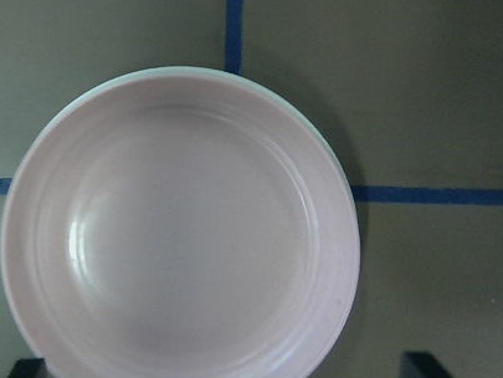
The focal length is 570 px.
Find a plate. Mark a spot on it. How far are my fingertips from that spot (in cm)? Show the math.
Where the fingertips would meet: pixel (219, 366), depth ≈ 16.0 cm
Plate: pixel (180, 238), depth ≈ 36.9 cm
Ahead = object depth − fingertip depth = 36.9 − 16.0 = 20.9 cm
Right of the fingertips ≈ -0.9 cm
Down from the fingertips ≈ -0.6 cm
Total distance = √(ahead² + right² + down²) = √(20.9² + (-0.9)² + (-0.6)²) = 20.9 cm
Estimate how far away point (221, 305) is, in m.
0.38
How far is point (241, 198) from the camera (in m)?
0.36
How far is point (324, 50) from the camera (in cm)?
35.4
